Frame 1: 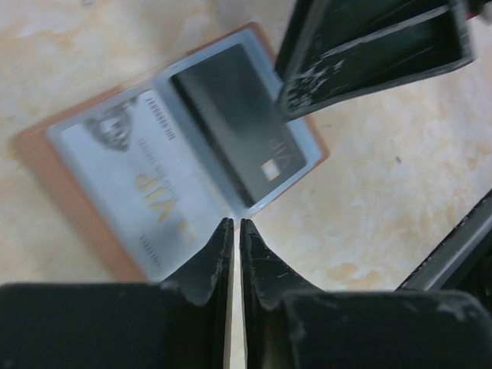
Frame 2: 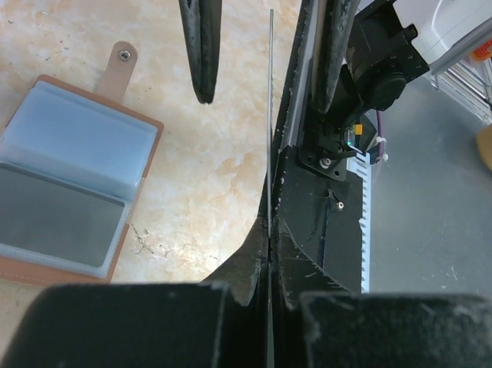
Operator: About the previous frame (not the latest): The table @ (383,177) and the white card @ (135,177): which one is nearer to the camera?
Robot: white card
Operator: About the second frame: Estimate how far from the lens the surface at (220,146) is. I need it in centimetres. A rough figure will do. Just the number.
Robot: 34
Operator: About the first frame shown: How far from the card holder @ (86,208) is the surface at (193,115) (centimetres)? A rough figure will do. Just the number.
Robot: 7
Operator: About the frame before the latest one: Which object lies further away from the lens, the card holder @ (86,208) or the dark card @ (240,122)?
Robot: dark card
